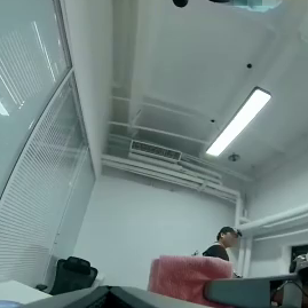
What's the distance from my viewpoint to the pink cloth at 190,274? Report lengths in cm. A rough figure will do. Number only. 17
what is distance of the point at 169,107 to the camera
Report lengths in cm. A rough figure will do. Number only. 294
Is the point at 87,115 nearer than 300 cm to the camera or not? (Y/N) Y
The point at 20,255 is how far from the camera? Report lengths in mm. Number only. 812
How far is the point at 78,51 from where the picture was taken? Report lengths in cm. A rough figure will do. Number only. 131
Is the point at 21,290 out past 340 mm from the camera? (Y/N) Y
